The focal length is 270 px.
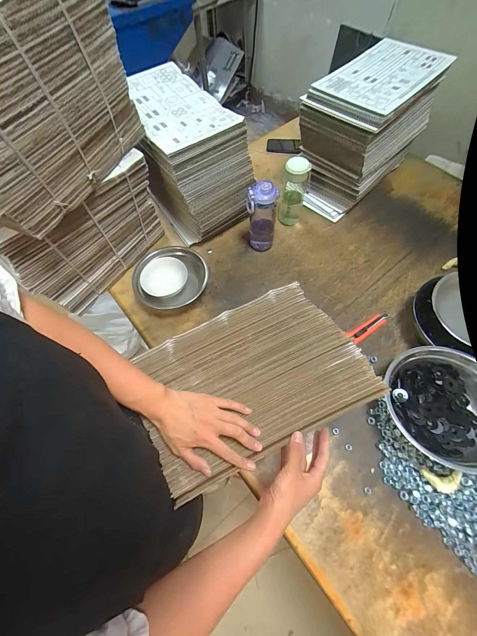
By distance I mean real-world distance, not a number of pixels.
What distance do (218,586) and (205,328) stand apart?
0.353 meters

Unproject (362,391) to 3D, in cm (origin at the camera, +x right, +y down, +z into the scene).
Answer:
(20.6, 12.2, 45.1)

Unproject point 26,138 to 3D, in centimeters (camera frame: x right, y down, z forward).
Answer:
(-34.4, -29.2, 43.9)

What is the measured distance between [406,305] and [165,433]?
72.3 centimetres

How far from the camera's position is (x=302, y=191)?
2.918 feet

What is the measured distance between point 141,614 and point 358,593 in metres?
0.452

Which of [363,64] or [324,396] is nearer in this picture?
[324,396]

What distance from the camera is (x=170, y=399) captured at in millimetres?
419

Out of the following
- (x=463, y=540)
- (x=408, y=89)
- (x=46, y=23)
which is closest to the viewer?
(x=46, y=23)

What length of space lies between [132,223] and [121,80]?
0.313m

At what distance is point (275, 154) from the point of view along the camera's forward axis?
1079 mm

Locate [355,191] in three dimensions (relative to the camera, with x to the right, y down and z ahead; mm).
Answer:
(376, -406, 867)

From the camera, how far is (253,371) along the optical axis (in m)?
0.475

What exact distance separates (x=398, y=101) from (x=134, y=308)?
90.3 centimetres

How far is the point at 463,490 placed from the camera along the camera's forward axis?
553mm

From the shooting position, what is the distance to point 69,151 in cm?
51.5

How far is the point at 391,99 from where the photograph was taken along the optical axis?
2.321ft

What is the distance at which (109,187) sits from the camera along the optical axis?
0.644m

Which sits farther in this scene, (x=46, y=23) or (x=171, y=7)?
(x=171, y=7)

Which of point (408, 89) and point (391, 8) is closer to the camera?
point (408, 89)

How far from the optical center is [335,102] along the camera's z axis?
727mm

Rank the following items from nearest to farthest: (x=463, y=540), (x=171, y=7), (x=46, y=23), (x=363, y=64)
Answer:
(x=46, y=23)
(x=463, y=540)
(x=363, y=64)
(x=171, y=7)

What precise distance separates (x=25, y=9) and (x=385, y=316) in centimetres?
91.0
